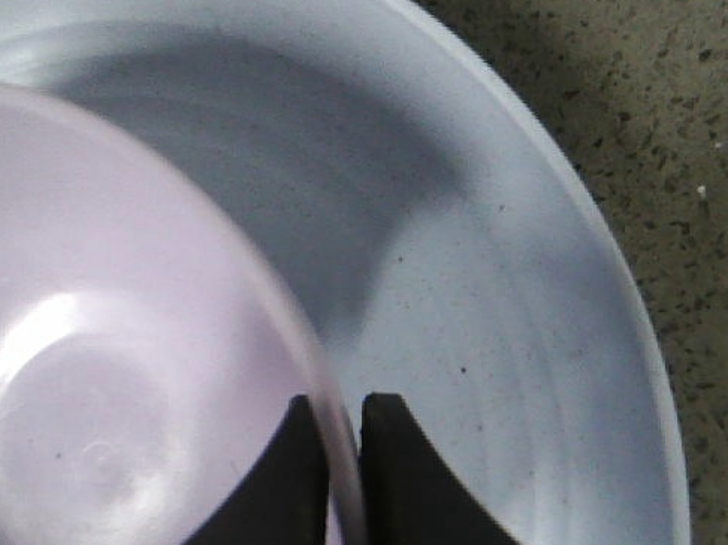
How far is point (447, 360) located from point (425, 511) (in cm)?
6.5

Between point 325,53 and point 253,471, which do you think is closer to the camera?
point 253,471

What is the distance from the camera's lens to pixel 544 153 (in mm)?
132

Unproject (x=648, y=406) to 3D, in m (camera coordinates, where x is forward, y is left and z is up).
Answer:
(0.123, -0.047, -0.022)

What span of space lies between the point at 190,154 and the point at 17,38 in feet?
0.148

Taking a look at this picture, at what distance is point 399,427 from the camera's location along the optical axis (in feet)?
0.335

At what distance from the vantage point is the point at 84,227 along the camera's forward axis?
0.141 meters

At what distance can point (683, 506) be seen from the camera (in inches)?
4.77

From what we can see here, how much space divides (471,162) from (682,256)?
47 millimetres

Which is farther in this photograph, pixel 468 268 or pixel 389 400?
pixel 468 268

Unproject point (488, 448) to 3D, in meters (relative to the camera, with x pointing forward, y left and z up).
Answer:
(0.143, -0.024, -0.034)

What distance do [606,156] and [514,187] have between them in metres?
0.029

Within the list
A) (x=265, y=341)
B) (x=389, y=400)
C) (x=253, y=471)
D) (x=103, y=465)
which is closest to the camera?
(x=253, y=471)

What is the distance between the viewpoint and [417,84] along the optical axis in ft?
0.458

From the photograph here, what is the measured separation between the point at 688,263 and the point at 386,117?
6.7 cm

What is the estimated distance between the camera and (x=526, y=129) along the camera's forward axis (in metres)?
0.133

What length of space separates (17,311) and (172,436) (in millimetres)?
43

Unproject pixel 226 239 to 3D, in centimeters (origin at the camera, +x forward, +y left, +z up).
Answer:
(12.0, 2.2, 0.5)

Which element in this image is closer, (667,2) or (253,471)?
(253,471)

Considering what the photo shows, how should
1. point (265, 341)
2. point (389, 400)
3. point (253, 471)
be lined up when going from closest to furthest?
point (253, 471)
point (389, 400)
point (265, 341)

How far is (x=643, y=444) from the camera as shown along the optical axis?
0.405ft

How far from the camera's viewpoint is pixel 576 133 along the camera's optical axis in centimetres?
15.2

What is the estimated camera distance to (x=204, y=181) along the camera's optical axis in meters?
0.158
